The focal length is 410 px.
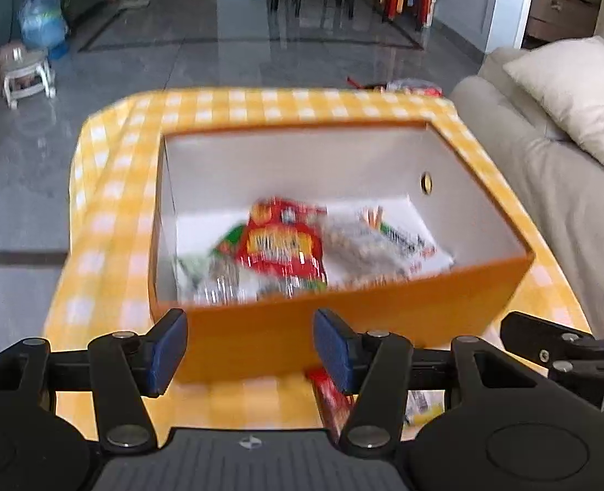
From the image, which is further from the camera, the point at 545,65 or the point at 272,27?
the point at 272,27

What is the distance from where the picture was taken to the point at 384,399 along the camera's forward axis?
76 mm

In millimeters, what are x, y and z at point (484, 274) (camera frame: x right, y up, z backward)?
(137, -22, -285)

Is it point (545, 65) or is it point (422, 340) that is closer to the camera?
point (422, 340)

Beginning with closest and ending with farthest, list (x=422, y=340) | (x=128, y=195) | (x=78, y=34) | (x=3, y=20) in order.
(x=422, y=340) → (x=128, y=195) → (x=3, y=20) → (x=78, y=34)

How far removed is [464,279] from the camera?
0.926 ft

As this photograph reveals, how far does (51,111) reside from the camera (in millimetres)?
1422

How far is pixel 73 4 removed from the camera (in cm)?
201.2

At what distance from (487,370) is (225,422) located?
25.7cm

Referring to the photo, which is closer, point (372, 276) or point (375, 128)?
point (372, 276)

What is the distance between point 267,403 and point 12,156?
1.397 m

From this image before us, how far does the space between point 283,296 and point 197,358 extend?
87 mm

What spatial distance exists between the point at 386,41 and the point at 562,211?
2018mm

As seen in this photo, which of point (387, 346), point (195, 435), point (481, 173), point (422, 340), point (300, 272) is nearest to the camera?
point (195, 435)

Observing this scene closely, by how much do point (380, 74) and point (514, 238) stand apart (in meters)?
1.765

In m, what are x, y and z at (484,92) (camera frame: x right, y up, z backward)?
(0.450, 0.354, -0.870)

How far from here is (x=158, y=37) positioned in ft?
6.820

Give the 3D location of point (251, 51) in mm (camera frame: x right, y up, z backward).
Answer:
(-243, 1006, -1950)

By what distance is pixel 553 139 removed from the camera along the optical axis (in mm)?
738

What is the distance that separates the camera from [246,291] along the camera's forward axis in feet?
1.033

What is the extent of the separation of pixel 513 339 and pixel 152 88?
1.762 m

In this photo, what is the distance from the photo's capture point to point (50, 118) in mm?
1377

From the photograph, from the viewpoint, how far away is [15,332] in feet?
2.383
